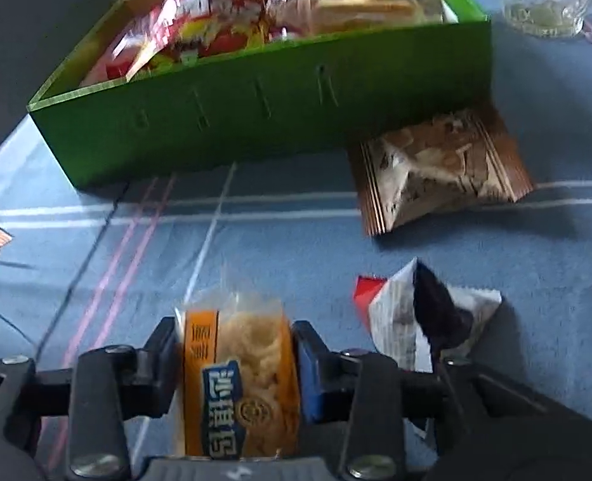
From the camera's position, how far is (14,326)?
0.217 meters

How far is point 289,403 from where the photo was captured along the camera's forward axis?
0.113 metres

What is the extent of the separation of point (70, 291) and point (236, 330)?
0.488 feet

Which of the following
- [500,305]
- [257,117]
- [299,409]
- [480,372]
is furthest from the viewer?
[257,117]

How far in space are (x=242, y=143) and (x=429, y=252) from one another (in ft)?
0.399

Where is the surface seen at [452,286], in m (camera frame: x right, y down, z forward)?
(0.065, 0.019, 0.187)

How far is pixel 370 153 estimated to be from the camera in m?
0.247

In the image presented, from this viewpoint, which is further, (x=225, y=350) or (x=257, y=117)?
(x=257, y=117)

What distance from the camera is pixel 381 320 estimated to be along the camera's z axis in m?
0.155

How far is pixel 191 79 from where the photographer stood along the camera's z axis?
0.756 feet

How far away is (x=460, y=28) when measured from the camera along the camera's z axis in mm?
206

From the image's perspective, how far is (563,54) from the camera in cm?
28.9

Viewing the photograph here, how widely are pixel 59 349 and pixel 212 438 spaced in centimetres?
13.3

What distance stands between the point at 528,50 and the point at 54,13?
22.60 inches

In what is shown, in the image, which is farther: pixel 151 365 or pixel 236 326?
pixel 236 326

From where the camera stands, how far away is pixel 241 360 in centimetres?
11.6

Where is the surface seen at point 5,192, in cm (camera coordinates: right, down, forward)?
(-22.1, -3.5, 31.3)
